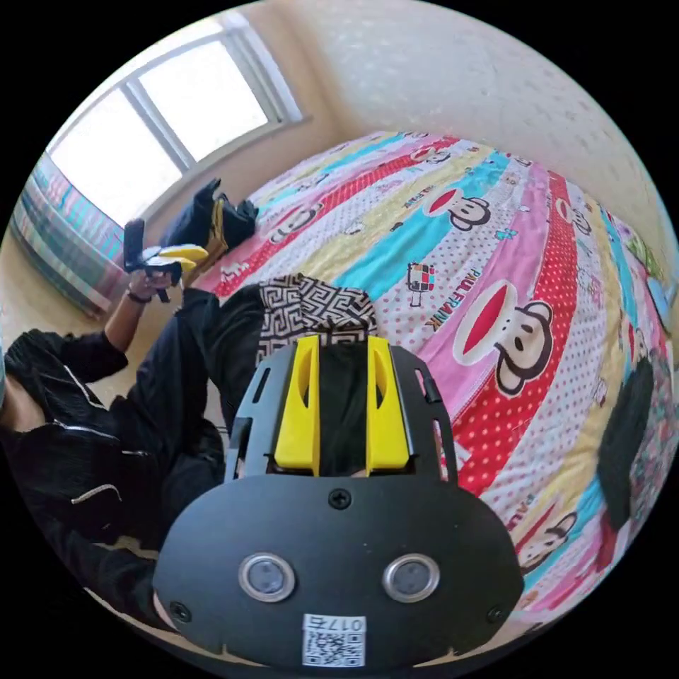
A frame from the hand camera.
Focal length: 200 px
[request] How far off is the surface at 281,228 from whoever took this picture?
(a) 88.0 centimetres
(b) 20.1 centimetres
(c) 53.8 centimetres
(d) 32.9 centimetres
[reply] c
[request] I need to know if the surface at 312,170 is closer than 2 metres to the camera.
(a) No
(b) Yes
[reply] b
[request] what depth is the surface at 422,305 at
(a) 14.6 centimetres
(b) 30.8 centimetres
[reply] b
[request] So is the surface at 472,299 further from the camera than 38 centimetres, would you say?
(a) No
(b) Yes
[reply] a
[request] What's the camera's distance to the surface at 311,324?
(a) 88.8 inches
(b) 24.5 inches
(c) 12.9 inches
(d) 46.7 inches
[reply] c
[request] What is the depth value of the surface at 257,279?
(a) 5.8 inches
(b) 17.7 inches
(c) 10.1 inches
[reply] b
